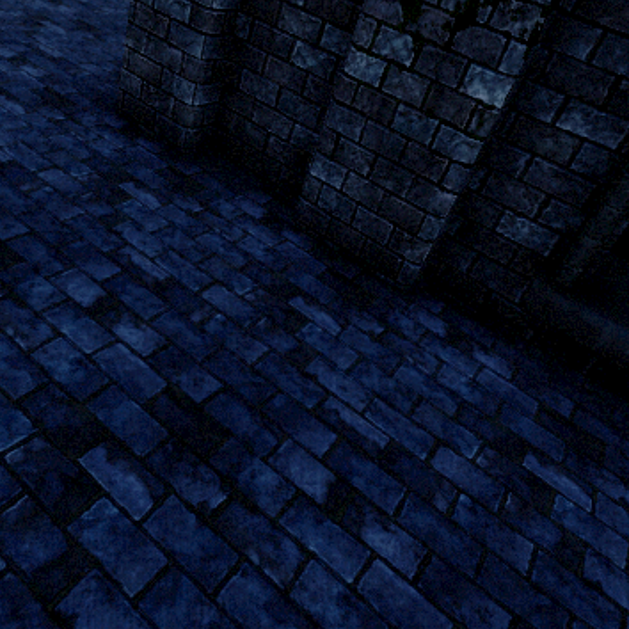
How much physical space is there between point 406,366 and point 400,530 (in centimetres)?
99

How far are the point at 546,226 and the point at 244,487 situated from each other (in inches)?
92.0

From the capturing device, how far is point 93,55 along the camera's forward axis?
5359mm

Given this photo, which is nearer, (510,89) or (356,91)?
(510,89)

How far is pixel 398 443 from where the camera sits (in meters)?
2.93

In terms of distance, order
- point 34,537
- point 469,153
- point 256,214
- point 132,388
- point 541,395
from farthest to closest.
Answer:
point 256,214 → point 541,395 → point 469,153 → point 132,388 → point 34,537

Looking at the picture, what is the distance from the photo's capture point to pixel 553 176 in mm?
3327

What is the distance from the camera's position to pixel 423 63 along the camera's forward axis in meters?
3.12

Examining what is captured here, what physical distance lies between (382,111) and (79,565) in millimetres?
2760

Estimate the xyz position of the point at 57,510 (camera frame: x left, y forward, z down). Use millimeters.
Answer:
(939, 2180, 694)

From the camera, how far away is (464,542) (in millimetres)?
2643

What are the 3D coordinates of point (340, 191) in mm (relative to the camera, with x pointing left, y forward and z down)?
(-175, 3789, -857)

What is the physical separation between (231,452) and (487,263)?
2139mm

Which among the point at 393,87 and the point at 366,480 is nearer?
the point at 366,480

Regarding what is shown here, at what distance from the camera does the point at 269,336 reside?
3.18m

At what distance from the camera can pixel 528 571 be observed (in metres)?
2.64

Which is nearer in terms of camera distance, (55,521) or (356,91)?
(55,521)

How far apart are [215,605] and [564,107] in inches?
116

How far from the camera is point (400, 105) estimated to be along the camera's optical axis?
10.8 ft

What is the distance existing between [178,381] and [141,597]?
941 millimetres

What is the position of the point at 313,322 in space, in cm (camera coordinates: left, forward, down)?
(1, 338, 2)

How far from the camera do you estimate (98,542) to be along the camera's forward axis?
2.15 meters

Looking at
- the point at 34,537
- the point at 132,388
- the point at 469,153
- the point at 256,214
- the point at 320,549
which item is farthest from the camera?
the point at 256,214
